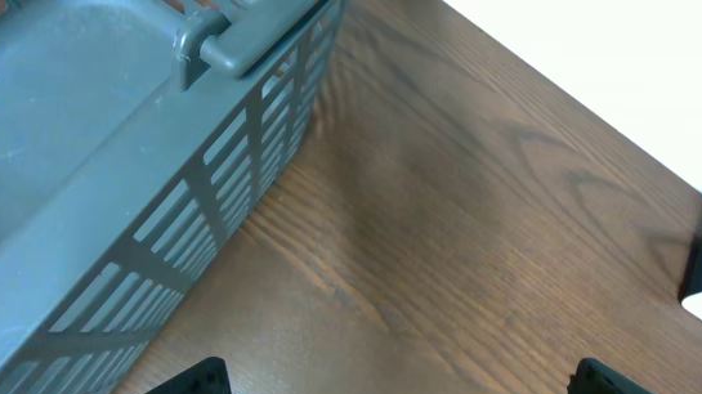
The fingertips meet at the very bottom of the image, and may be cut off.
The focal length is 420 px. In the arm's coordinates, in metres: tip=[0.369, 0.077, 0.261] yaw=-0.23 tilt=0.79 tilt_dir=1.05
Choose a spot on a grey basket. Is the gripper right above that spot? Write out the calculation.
Grey basket: pixel (126, 188)
Spot straight below the gripper: (304, 364)
Gap right in the picture ~ -0.062 m
Gap up in the picture ~ 0.041 m
Picture right, in the arm's axes = (cos(yaw), sin(yaw)) = (cos(-0.23), sin(-0.23)) = (0.974, -0.228)
Picture up, in the arm's axes = (-sin(yaw), cos(yaw)) = (0.228, 0.974)
Move = gap right * picture right + gap up * picture up = -0.062 * (0.974, -0.228) + 0.041 * (0.228, 0.974) = (-0.051, 0.054) m
Goal = tip + move = (0.369, 0.077) + (-0.051, 0.054) = (0.318, 0.131) m
Length of the move = sqrt((-0.051)**2 + 0.054**2) = 0.074 m
Lined up (within 0.02 m)? 0.074 >= 0.02, so no
